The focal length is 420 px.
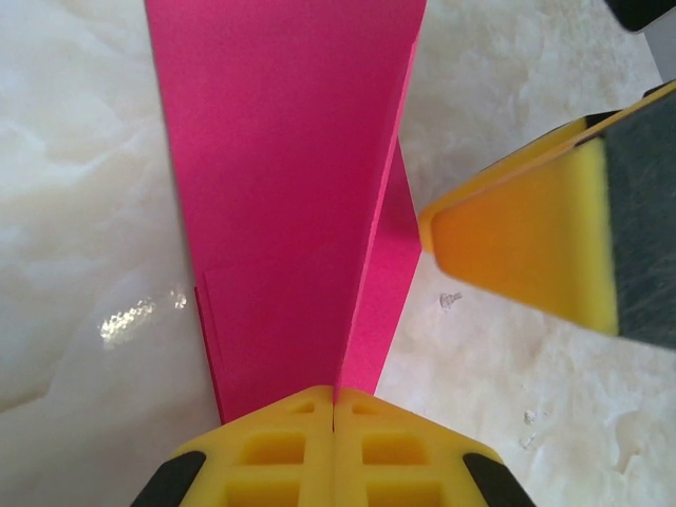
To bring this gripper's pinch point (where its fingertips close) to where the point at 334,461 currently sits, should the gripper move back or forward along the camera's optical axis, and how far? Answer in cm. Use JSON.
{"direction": "back", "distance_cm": 3.2}

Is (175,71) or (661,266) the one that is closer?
(661,266)

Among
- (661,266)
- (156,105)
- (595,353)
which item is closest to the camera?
(661,266)

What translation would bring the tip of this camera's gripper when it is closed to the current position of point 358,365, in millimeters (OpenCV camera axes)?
(8, 2, 44)

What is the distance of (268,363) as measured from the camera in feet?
0.39

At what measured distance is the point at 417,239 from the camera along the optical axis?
0.16 metres

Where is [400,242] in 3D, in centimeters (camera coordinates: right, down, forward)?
(2.6, -0.6, 15.8)

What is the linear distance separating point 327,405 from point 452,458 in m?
0.03

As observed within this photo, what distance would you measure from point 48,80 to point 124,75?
0.060 ft

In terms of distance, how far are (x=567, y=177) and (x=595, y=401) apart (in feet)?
0.68

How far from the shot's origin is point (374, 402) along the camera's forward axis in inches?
3.22

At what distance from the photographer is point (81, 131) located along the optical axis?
103 millimetres

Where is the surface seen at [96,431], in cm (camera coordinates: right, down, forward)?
(-5.3, 4.0, 9.4)

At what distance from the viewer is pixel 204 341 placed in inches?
4.37

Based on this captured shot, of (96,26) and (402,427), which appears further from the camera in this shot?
(96,26)

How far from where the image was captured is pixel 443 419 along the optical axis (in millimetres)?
155

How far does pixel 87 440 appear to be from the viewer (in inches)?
3.63

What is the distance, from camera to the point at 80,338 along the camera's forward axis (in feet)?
0.31

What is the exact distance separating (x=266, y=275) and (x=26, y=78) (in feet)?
0.25

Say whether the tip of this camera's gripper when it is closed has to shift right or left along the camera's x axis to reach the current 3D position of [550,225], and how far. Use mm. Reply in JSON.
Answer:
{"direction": "right", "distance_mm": 37}

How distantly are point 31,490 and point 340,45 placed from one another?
16.3cm

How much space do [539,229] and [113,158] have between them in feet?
0.33

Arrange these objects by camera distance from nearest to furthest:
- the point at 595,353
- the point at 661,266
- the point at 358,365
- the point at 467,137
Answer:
the point at 661,266, the point at 358,365, the point at 467,137, the point at 595,353

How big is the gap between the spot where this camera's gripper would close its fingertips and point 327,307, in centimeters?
4.3

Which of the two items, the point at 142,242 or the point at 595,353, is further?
the point at 595,353

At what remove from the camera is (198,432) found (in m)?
0.11

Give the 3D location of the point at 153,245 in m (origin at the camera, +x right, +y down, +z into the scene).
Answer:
(-0.046, -0.003, 0.108)
